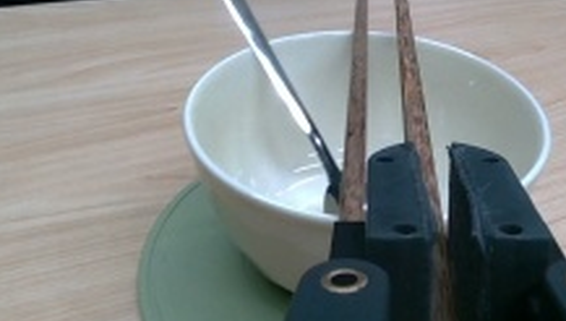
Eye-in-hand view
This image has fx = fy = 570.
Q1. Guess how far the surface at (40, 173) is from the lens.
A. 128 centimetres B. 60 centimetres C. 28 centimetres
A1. C.

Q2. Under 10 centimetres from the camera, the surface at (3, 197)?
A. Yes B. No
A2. B.

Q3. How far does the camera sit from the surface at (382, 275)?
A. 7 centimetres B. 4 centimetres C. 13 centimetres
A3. A.

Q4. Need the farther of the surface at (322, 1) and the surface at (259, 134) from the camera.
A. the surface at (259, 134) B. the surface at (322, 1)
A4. B.

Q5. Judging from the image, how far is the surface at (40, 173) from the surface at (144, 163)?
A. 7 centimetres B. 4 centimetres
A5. B.

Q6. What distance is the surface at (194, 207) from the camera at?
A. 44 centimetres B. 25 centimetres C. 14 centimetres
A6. B.

